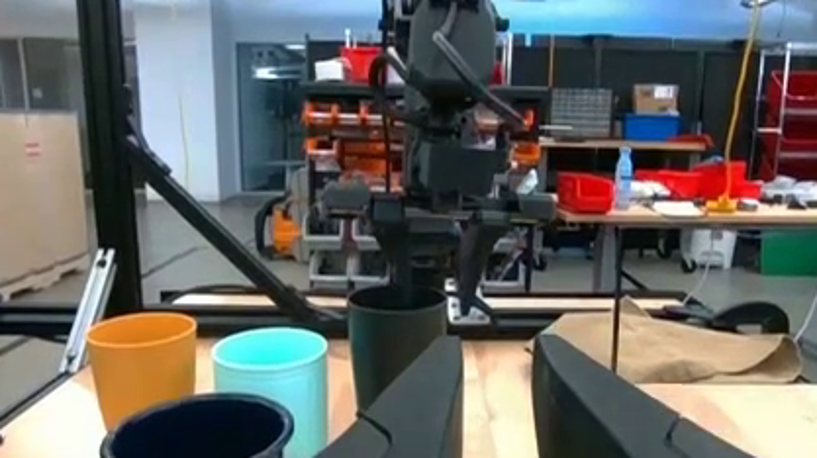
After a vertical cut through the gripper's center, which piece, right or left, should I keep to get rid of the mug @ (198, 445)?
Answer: right
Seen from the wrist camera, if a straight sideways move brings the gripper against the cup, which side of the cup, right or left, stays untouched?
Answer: left
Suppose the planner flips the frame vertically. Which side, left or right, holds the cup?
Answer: left
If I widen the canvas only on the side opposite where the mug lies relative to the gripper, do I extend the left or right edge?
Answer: right
